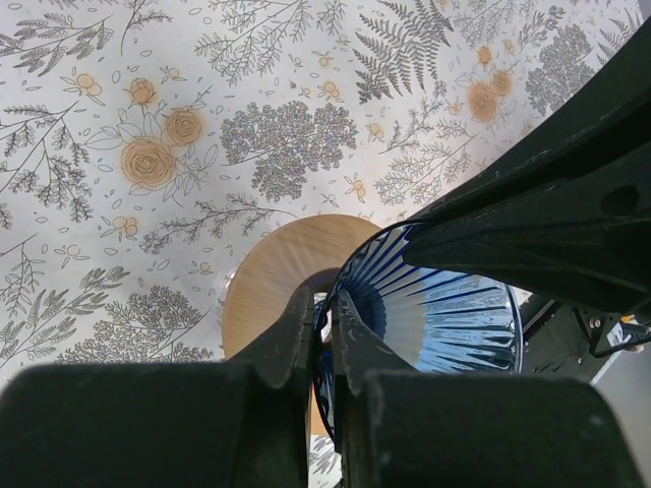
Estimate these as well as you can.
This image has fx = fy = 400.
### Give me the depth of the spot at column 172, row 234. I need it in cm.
31.7

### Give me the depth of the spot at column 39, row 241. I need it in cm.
28.0

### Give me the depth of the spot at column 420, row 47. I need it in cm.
42.1

